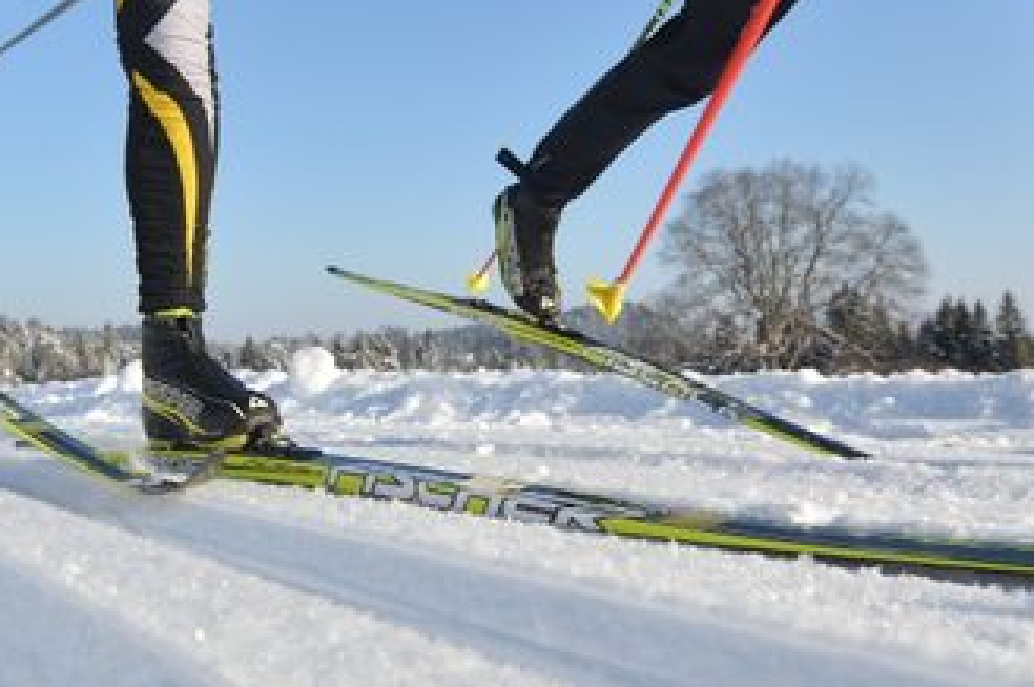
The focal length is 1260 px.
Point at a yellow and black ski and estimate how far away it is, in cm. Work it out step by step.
Location: (606, 360)
Edge pixels: (329, 266), (865, 455)
Size in the image = sqrt((865 - 329)^2 + (455 - 266)^2) = 568 px
Actual size: about 75.2 cm
Depth = focal length * actual size / size in the image = 1260 * 75.2 / 568 = 166.8 cm
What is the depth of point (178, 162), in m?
1.254
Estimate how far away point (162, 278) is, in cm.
125.6
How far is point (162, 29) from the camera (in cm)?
127.2
